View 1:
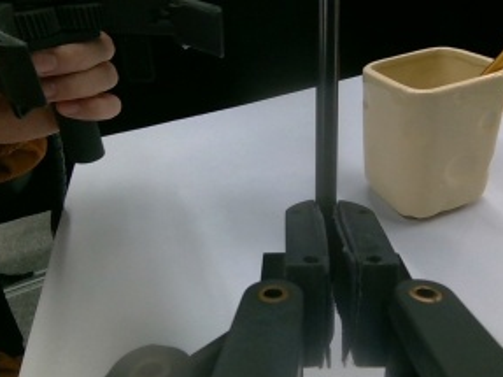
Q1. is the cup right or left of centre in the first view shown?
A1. Right.

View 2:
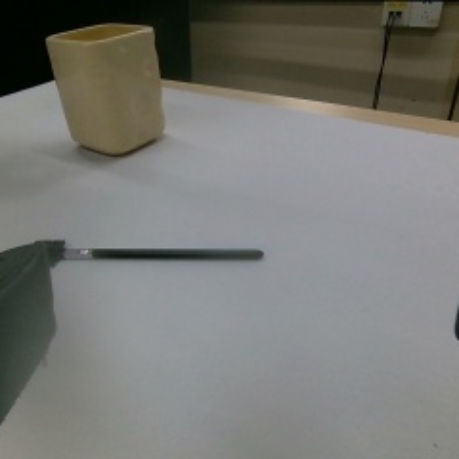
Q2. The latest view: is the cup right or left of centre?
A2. Left.

